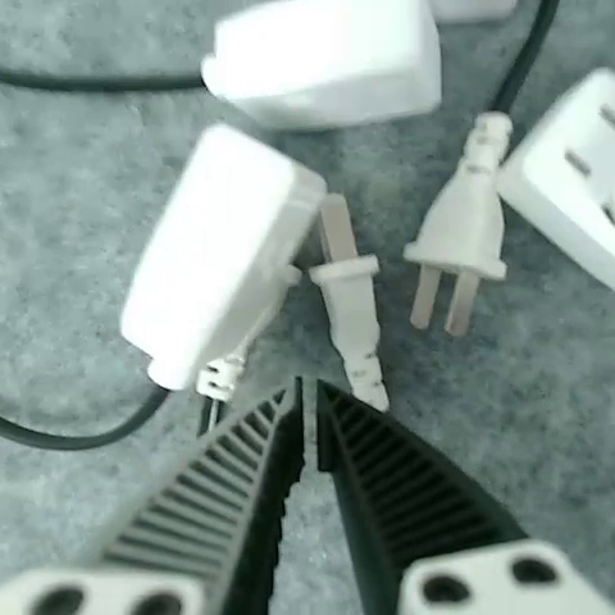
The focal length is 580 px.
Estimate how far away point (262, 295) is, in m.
0.136
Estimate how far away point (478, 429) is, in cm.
14.5
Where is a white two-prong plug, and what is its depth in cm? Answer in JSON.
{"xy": [342, 278], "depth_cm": 13.2}
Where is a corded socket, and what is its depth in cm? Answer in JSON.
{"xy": [214, 269], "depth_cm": 11.6}
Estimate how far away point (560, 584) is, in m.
0.069
